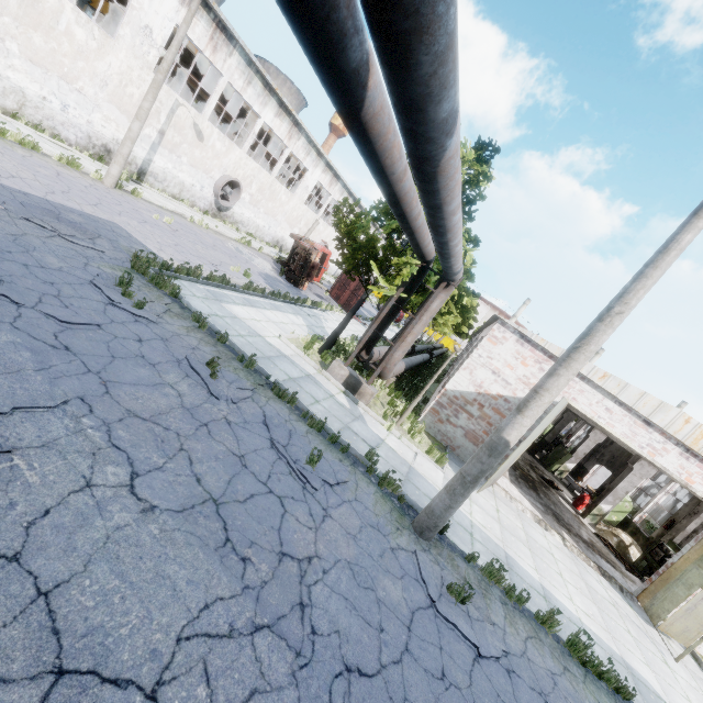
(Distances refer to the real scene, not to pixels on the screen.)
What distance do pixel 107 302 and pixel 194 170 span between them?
20.5 m

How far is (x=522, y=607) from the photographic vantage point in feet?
23.2

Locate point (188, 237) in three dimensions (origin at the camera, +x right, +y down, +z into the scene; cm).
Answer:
(-777, -541, 1673)

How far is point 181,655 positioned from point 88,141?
76.2 feet

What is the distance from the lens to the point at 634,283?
19.3ft

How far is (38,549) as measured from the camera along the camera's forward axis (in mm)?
3068

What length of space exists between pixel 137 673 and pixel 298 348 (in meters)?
10.1

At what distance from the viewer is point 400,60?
2.39m

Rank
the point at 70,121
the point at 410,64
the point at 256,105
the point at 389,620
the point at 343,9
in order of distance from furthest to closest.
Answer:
1. the point at 256,105
2. the point at 70,121
3. the point at 389,620
4. the point at 343,9
5. the point at 410,64

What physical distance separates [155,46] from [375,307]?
40570 millimetres

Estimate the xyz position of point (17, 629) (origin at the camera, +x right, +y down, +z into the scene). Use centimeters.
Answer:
(-246, 205, 258)

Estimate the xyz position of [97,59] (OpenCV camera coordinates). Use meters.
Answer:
(-11.71, -13.43, 16.19)

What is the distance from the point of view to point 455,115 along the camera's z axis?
3.19 metres

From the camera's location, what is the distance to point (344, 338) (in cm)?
1720

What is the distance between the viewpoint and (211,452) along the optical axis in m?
5.40

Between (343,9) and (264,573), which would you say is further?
(264,573)

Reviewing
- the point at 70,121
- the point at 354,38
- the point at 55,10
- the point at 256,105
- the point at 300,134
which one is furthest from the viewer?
the point at 300,134

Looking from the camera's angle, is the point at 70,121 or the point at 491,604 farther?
the point at 70,121

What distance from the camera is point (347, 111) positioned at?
3852 millimetres

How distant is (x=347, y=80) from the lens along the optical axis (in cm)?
341

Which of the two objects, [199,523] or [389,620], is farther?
[389,620]

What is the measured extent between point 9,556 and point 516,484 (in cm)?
1576

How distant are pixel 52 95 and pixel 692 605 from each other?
30.4m
